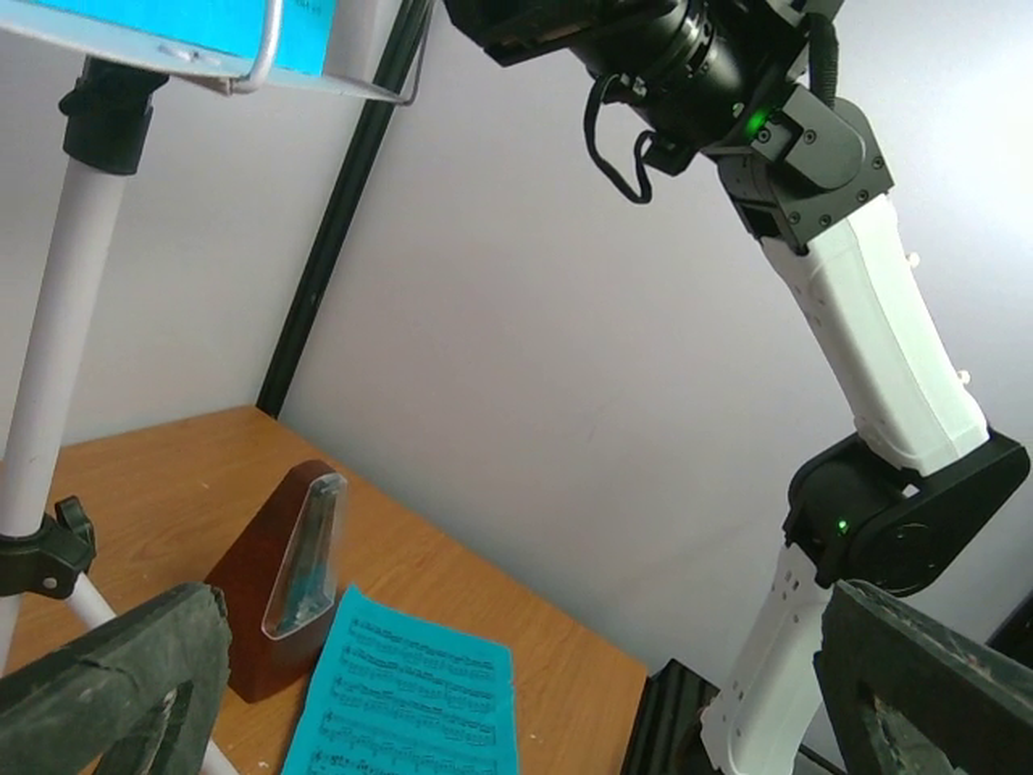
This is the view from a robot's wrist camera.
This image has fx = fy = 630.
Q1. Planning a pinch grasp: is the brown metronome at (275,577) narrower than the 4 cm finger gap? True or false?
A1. False.

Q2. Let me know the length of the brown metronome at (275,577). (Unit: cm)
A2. 18.9

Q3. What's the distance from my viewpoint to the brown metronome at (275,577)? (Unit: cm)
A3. 51.9

